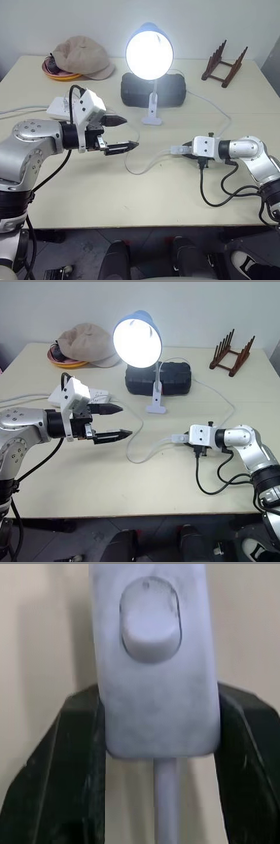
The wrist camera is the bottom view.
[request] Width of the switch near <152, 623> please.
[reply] approximately 1.2 centimetres
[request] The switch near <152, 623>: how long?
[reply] approximately 1.7 centimetres
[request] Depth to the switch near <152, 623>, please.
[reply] approximately 8.0 centimetres
